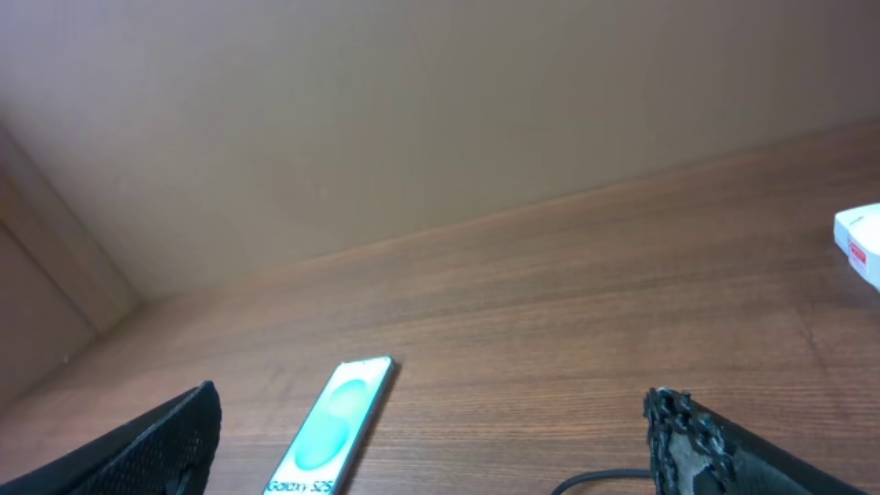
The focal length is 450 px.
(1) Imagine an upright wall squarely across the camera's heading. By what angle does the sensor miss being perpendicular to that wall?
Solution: 66 deg.
